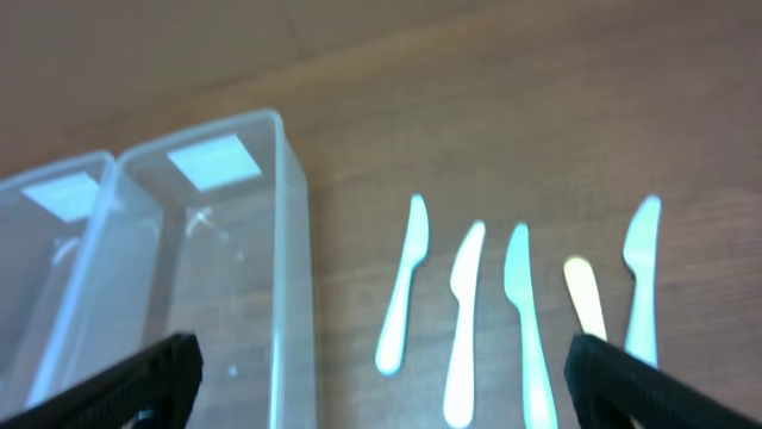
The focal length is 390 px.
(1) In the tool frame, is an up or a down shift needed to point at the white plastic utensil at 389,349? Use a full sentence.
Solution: In the tool frame, the vertical direction toward the white plastic utensil at 389,349 is down.
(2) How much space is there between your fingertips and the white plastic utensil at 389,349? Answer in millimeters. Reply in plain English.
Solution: Straight-line range from the fingertips to the white plastic utensil at 389,349: 249 mm.
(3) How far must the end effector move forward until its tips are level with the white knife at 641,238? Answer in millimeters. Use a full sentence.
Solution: Projected onto the approach axis, the distance from the fingertips to the white knife at 641,238 comes to 216 mm.
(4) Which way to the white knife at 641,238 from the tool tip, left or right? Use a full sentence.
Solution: The side of the gripper that the white knife at 641,238 is on is the right.
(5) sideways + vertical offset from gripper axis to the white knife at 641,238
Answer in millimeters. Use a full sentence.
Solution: The alignment correction needed for the white knife at 641,238 in the end effector's frame is 222 mm to the right and 83 mm down.
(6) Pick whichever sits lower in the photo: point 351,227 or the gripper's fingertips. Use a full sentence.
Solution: The gripper's fingertips are lower in the photo.
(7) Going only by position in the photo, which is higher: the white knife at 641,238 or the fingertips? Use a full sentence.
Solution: In the photo, the white knife at 641,238 appears higher than the fingertips.
